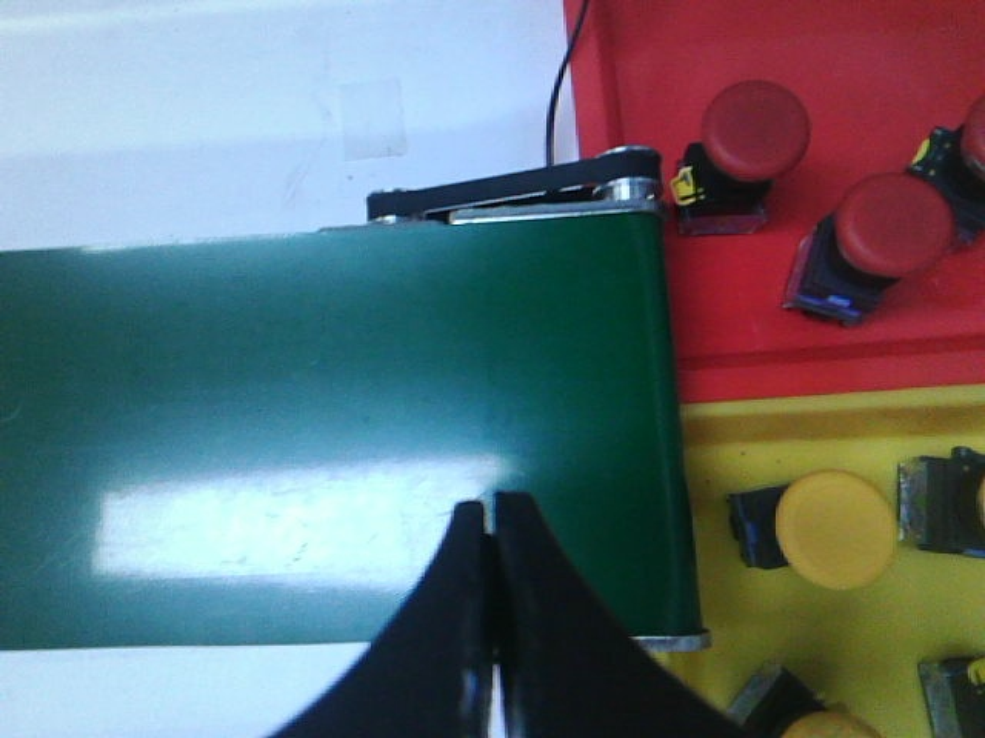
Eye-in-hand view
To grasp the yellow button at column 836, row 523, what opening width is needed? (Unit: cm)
My estimate is 3.6 cm.
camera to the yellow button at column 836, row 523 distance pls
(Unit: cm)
It's about 24.4 cm away.
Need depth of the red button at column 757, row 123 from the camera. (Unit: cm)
Somewhere near 27.4 cm.
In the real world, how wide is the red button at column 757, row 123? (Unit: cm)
I'd say 3.7 cm.
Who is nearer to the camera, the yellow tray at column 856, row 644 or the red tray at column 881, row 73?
The yellow tray, by the look of it.
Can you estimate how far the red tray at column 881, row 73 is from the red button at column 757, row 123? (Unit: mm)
Just about 126 mm.
